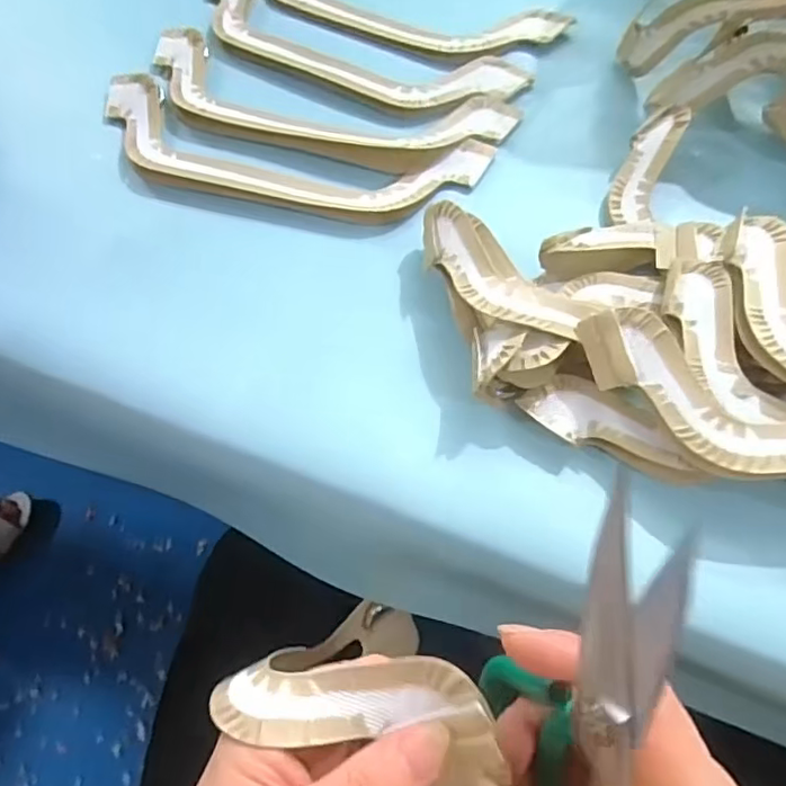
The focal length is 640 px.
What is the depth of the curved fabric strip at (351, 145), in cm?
44.2
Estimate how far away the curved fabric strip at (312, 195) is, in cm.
42.5
